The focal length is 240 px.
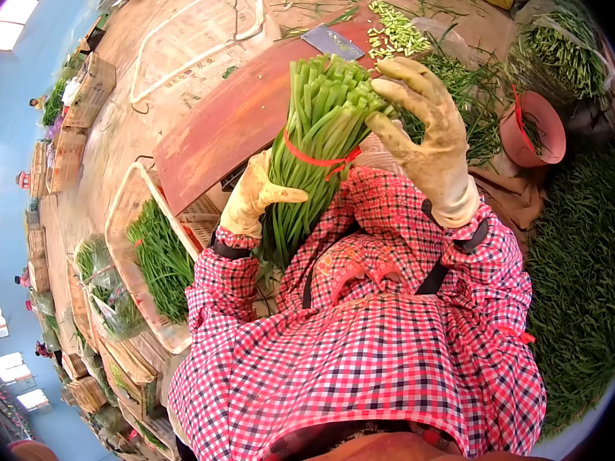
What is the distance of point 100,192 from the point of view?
1.363 m

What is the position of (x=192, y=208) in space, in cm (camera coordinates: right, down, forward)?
(-43.8, -8.3, 83.6)

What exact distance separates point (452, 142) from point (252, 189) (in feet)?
0.874

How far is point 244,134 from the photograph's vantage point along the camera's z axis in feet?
1.897

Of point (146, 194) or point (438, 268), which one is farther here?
point (146, 194)

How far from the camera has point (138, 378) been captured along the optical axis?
92.6 cm

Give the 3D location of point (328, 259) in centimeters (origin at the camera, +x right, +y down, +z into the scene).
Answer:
(3.5, 4.7, 38.3)

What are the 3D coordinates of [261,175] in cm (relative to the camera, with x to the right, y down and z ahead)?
(-6.6, -8.0, 33.6)

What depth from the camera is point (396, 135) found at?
197 mm

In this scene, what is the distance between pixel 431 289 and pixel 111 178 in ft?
6.578

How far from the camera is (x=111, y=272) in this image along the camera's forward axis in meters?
0.813

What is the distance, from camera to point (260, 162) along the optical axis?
338 mm

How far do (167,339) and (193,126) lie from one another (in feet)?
2.670

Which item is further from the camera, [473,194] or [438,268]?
[438,268]

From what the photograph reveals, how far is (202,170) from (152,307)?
65.8cm

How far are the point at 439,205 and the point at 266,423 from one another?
265 mm

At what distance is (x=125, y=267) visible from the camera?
2.848 feet

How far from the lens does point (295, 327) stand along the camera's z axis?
31.2 cm

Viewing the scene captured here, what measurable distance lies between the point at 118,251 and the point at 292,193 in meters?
1.060

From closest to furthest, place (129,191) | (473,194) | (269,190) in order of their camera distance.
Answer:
(473,194), (269,190), (129,191)

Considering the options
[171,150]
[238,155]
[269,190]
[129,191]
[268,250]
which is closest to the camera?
[269,190]

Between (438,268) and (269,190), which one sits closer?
(269,190)

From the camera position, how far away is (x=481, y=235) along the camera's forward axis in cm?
22.2
